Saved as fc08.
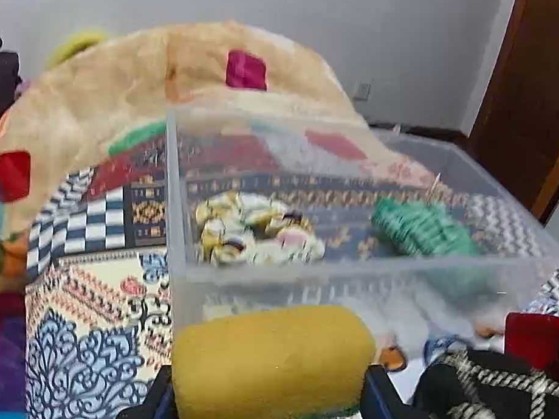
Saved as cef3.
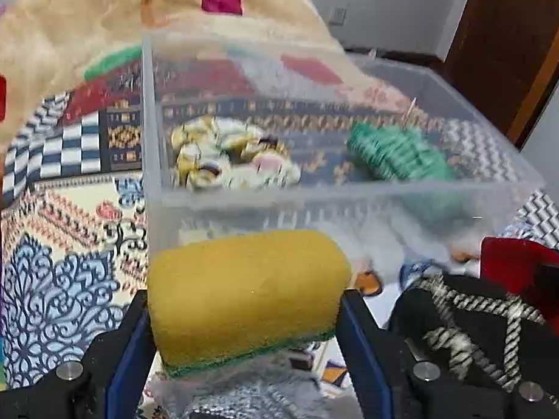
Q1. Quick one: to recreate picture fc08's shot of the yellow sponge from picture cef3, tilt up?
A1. yes

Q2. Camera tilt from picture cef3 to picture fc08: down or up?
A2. up

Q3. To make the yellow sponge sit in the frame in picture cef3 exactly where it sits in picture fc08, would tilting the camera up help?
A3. yes

